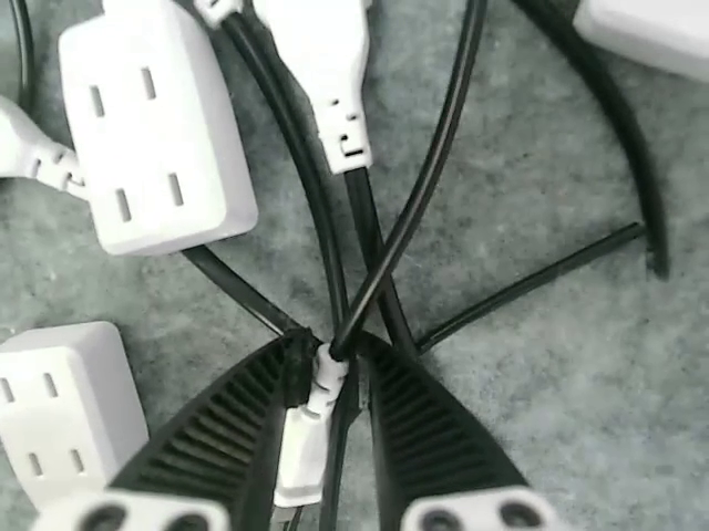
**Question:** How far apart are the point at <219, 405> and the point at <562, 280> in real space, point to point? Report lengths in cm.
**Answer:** That's roughly 8.8 centimetres.

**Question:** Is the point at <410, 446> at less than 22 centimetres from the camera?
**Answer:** yes

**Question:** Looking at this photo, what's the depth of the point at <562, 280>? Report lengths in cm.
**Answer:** Looks like 12.8 centimetres.

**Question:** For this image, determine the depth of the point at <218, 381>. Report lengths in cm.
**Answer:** About 10.5 centimetres from the camera.

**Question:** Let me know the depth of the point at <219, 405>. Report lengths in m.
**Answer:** Maybe 0.099 metres.

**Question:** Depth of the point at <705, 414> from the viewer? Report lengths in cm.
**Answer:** The depth is 13.3 centimetres.

